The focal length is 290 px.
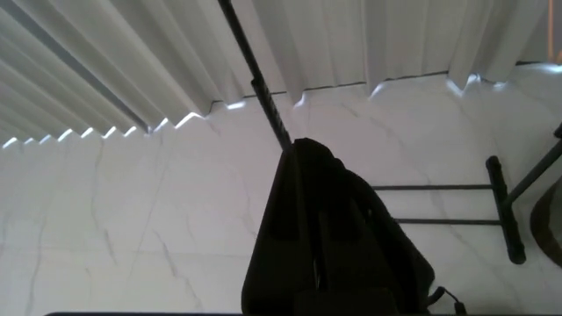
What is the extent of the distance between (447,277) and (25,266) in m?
1.964

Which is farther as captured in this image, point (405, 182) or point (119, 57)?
point (119, 57)

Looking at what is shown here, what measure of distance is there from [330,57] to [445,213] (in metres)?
0.869

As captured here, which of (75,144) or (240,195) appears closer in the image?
(240,195)

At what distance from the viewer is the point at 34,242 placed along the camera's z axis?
155.5 cm

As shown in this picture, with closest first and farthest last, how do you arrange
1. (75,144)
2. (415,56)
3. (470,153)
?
(470,153), (415,56), (75,144)

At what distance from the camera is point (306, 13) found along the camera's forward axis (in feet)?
3.996

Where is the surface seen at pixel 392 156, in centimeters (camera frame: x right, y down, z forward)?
(50.5, -1.2, 127.5)

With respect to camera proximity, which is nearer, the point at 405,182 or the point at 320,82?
the point at 405,182

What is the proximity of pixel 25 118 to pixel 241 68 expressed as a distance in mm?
1448

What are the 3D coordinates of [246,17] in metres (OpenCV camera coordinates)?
(-0.138, -0.608, 1.217)

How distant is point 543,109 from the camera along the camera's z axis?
1202mm

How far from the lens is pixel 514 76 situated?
1.317m

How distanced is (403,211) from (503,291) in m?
0.389

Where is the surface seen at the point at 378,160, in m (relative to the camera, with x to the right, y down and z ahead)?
(0.446, 0.004, 1.285)

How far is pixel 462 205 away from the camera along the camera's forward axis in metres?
1.092

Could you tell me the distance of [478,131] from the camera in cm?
123.0

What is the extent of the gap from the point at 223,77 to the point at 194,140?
0.388 m

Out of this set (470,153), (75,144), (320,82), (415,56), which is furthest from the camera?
(75,144)

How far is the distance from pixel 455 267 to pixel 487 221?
21.4 cm

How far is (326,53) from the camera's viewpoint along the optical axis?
1394 mm

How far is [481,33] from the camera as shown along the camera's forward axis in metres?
1.135

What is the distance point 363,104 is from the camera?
57.66 inches
